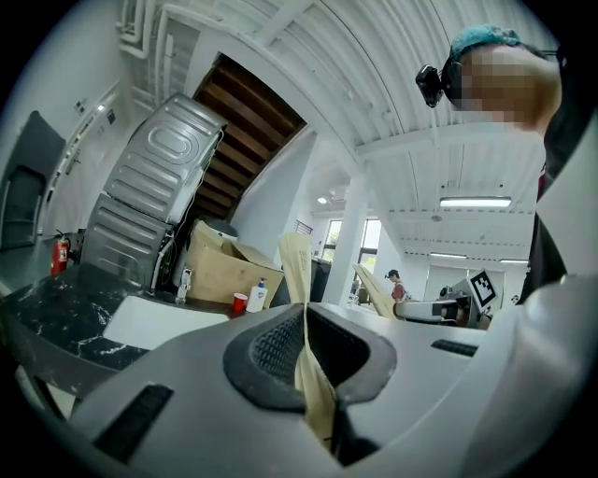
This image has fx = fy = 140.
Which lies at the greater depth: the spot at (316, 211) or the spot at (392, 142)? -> The spot at (316, 211) is more distant.
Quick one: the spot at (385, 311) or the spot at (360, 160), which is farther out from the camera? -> I think the spot at (360, 160).
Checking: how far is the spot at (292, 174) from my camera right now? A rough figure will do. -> 1.5 m, roughly.
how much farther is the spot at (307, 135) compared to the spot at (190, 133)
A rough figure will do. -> The spot at (307, 135) is 1.0 m farther back.
